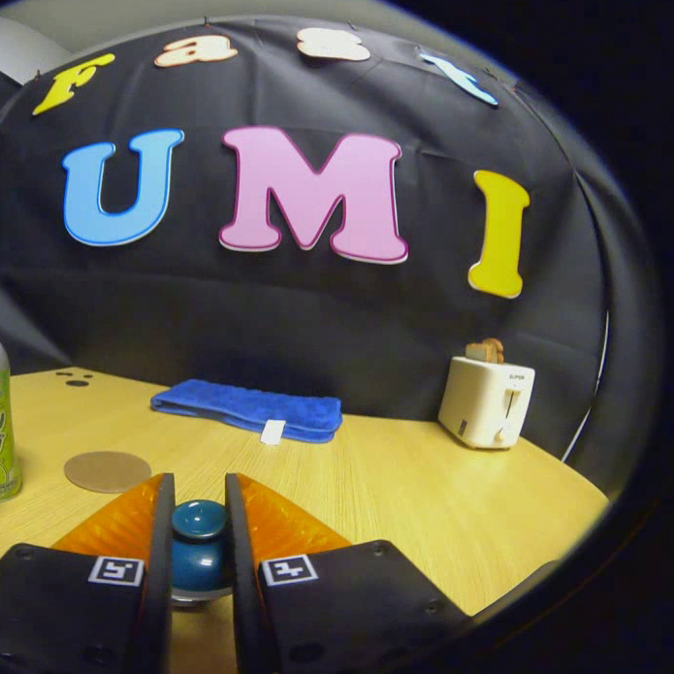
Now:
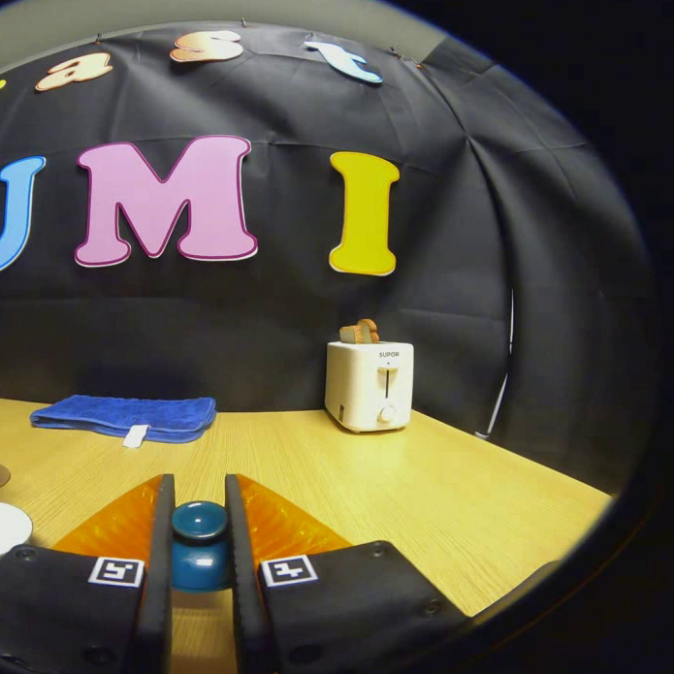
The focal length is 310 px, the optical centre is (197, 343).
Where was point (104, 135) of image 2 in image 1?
[248, 117]
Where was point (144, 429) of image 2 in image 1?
[280, 425]
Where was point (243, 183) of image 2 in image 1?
[396, 187]
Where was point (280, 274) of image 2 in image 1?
[419, 284]
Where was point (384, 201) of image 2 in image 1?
[518, 224]
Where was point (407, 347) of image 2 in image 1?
[530, 372]
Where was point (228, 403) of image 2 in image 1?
[351, 406]
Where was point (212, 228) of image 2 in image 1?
[366, 228]
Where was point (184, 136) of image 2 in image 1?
[334, 130]
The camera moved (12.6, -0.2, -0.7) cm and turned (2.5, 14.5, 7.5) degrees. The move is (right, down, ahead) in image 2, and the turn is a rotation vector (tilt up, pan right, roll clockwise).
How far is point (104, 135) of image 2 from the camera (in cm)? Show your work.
Match in image 1: (248, 117)
Lens distortion: too large to triangulate
Depth ≈ 55.2 cm
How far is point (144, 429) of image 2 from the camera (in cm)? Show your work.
Match in image 1: (280, 425)
Lens distortion: too large to triangulate
Depth ≈ 53.0 cm
